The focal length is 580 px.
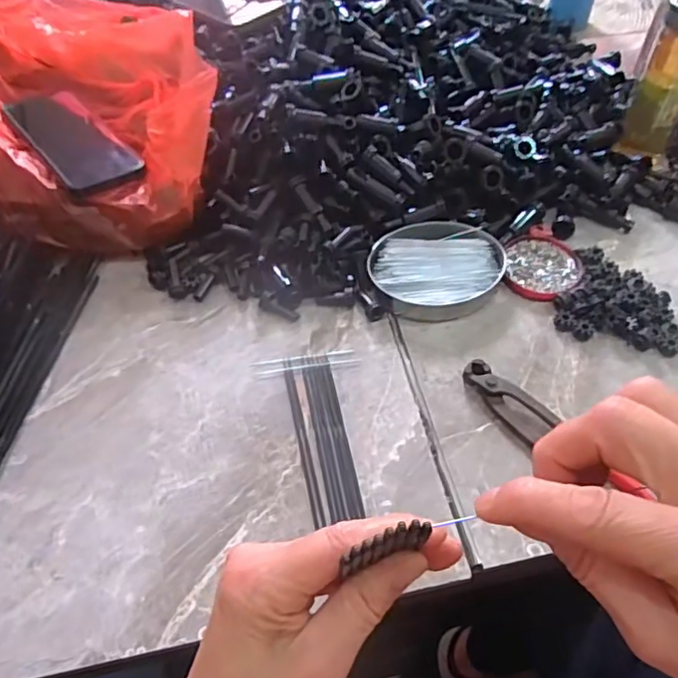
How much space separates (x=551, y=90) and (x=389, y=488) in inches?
21.70

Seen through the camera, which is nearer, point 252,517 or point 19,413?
point 252,517

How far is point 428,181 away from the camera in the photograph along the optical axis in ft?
1.97

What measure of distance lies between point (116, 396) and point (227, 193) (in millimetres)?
229

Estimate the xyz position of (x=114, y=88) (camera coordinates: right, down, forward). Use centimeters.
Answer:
(-23.8, -26.4, 66.4)

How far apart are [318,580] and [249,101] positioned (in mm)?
544

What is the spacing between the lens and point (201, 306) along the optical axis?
570mm

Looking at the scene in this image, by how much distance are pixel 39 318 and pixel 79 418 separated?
11.3 centimetres

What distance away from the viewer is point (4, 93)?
25.91 inches

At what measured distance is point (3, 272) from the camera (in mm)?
535

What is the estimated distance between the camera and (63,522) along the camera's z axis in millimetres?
434

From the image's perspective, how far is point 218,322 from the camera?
55.7cm

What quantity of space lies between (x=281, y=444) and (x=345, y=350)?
111 mm

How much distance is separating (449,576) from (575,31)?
86.0 centimetres

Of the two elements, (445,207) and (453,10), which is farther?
(453,10)

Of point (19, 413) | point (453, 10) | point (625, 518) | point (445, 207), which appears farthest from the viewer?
point (453, 10)

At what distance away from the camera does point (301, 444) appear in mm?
473

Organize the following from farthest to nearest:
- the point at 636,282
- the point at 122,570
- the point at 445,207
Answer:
the point at 445,207
the point at 636,282
the point at 122,570

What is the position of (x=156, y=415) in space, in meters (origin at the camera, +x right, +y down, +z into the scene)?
(-0.153, 0.066, 0.492)

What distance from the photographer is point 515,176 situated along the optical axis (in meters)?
0.62

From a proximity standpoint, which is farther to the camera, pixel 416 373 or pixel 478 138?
pixel 478 138

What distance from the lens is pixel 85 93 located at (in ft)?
2.20

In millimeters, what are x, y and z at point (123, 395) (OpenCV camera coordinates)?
(-184, 51, 505)
